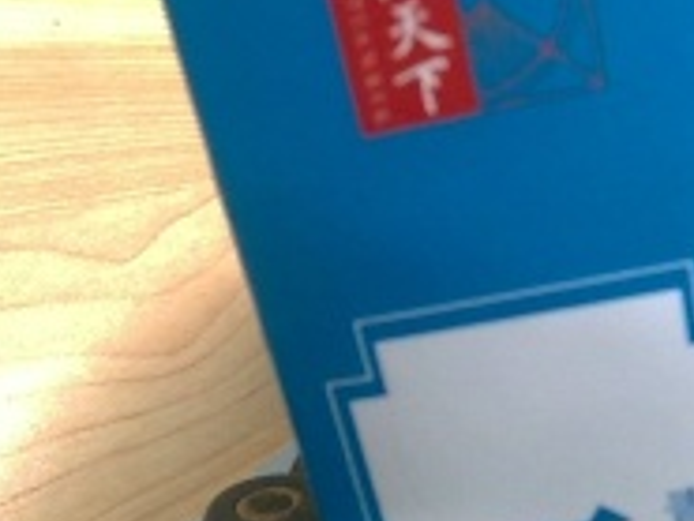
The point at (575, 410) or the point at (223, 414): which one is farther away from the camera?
point at (223, 414)
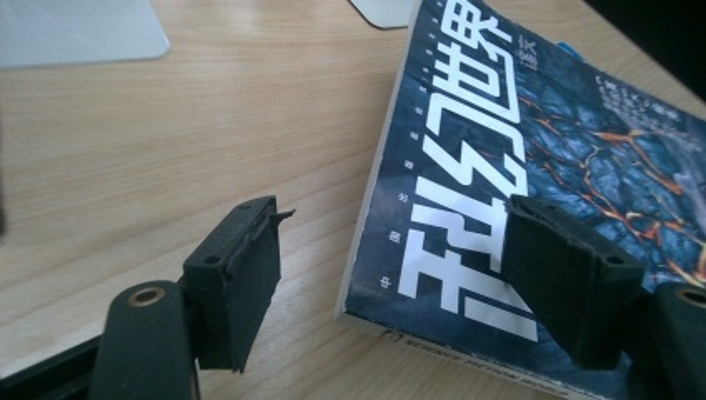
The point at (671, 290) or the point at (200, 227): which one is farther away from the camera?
point at (200, 227)
